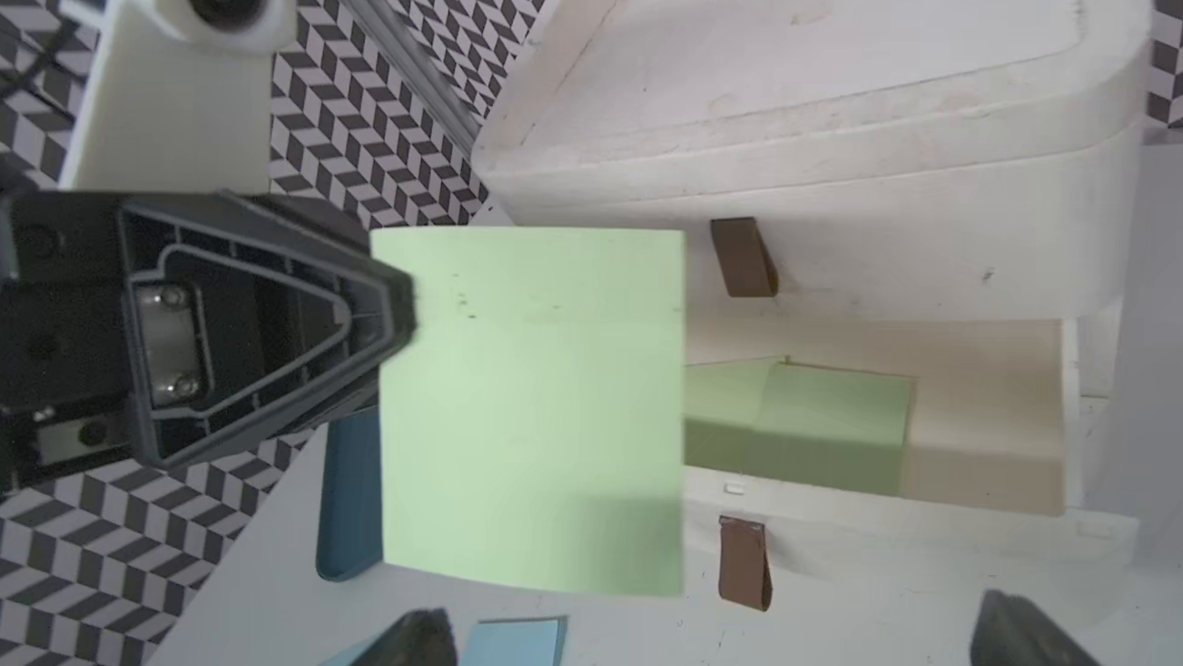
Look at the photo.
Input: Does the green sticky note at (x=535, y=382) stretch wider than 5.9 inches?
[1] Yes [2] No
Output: [2]
